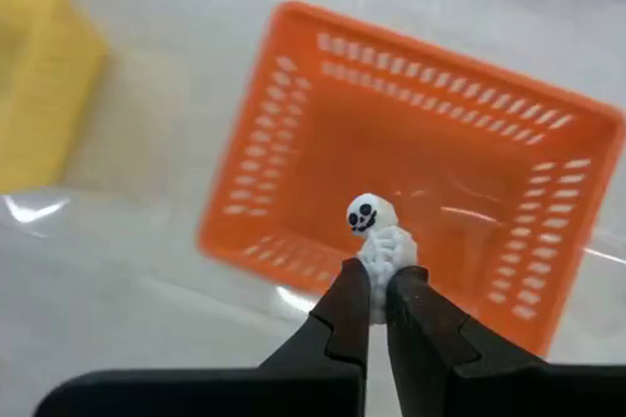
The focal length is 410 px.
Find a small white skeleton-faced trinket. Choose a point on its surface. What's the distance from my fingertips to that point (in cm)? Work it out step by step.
Where the fingertips would meet: pixel (389, 290), depth ≈ 10.9 cm
Small white skeleton-faced trinket: pixel (374, 233), depth ≈ 11.1 cm
Ahead = object depth − fingertip depth = 11.1 − 10.9 = 0.2 cm
Right of the fingertips ≈ -0.4 cm
Down from the fingertips ≈ -1.5 cm
Distance = √(ahead² + right² + down²) = √(0.2² + (-0.4)² + (-1.5)²) = 1.6 cm
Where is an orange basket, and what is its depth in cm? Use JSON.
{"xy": [327, 145], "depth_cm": 22.4}
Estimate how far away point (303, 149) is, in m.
0.225
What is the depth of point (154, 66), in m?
0.231
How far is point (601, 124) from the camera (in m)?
0.168
